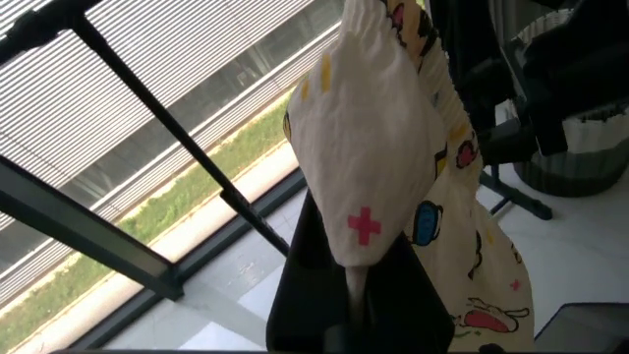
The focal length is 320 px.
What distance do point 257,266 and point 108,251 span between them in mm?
498

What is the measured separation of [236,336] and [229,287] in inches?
7.51

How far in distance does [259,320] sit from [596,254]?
3.277 ft

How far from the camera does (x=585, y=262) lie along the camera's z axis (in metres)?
0.85

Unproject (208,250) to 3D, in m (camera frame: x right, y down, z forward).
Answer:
(-0.424, 0.298, 1.312)

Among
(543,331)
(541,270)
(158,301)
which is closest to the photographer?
(543,331)

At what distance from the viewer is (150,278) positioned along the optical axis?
116.2cm

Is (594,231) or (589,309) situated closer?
(589,309)

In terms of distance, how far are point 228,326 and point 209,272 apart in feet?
0.84

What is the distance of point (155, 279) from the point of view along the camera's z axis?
117.4cm

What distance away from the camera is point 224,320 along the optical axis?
44.19 inches

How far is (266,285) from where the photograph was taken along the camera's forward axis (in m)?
1.16

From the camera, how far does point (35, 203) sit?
88.7cm

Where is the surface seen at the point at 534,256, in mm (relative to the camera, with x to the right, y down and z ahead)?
(629, 223, 906)

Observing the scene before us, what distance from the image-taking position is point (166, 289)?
120.7cm

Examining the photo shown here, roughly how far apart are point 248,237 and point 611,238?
3.847ft

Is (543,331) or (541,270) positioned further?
(541,270)

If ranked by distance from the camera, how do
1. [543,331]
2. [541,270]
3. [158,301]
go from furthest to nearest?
[158,301], [541,270], [543,331]

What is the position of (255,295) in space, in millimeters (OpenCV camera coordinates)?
(-205, 421, 1143)

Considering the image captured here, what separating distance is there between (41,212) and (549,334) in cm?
126.8

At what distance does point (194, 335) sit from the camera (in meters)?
1.13

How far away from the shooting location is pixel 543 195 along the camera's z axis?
1.00 meters

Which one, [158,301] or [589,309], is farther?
[158,301]
